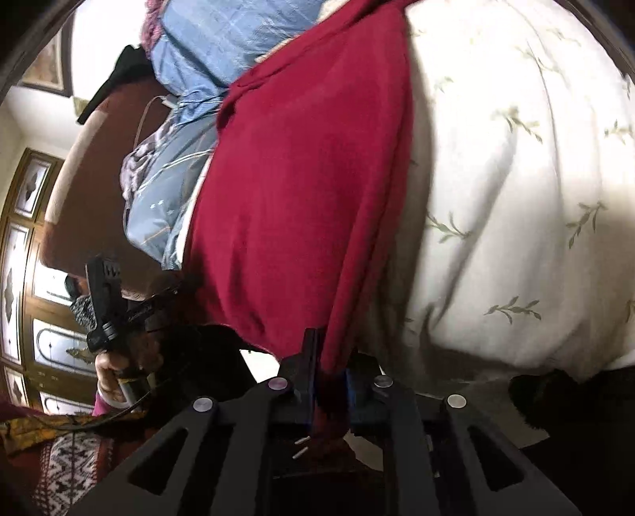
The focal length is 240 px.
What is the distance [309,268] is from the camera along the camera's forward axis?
0.382ft

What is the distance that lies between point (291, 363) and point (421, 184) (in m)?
0.09

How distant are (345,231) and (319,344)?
5.0 cm

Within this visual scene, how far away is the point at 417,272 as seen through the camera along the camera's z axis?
0.10m

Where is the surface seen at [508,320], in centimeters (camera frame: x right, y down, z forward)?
(8.0, 2.3, 8.0)

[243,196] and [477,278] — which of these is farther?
[243,196]

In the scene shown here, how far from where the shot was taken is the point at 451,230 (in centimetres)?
9.1

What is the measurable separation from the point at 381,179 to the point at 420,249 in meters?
0.04

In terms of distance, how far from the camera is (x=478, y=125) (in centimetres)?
7.6

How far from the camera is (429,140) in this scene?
0.09 m

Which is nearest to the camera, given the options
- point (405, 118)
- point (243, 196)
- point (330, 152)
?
point (405, 118)

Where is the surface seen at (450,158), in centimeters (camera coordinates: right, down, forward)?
(5.6, -4.7, 8.7)

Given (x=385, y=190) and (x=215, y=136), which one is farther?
(x=215, y=136)

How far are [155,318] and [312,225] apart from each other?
233mm

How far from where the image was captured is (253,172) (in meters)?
0.17

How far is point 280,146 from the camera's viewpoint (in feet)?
0.47

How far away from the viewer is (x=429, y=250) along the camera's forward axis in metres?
0.10
